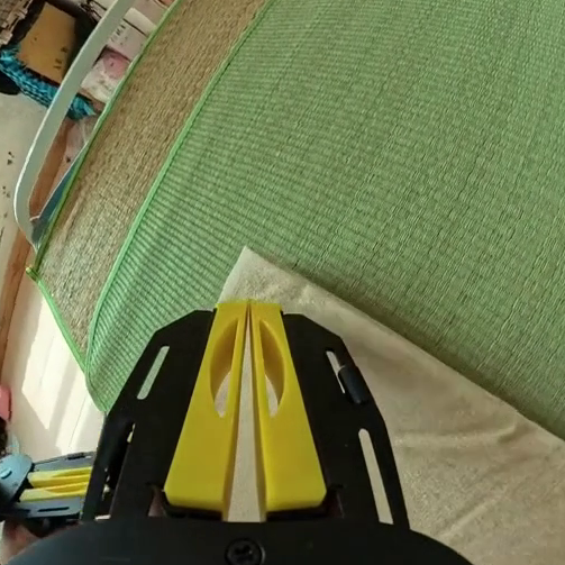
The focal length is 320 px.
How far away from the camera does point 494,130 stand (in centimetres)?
17.8

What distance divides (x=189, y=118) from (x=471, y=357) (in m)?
0.358

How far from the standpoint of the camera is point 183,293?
0.280 metres

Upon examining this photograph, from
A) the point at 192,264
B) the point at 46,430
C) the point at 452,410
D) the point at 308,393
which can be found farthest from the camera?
the point at 46,430

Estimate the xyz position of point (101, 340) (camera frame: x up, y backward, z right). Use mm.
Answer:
(-66, -325, -210)

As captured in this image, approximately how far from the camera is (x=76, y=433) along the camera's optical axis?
4.550 feet

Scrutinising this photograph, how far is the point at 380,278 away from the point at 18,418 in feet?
9.736

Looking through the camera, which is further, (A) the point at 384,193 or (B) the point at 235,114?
(B) the point at 235,114

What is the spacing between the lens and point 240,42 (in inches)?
12.48

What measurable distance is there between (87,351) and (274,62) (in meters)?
0.396

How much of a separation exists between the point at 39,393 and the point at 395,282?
238.4 centimetres

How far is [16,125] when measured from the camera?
156.3cm

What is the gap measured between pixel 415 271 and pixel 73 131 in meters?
2.372

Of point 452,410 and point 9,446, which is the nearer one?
point 452,410

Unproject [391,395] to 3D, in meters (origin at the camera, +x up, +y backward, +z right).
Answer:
(-0.065, -0.174, 0.065)

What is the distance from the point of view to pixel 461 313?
0.573 feet

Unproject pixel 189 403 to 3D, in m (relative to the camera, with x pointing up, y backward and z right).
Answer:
(-0.031, -0.074, -0.023)

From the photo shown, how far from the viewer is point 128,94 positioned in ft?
1.407

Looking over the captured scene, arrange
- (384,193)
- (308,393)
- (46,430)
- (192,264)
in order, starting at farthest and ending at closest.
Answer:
(46,430), (192,264), (384,193), (308,393)

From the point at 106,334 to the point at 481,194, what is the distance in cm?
37.8

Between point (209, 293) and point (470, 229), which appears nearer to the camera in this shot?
point (470, 229)

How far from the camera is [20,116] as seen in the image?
1.553 m

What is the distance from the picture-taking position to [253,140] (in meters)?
0.279
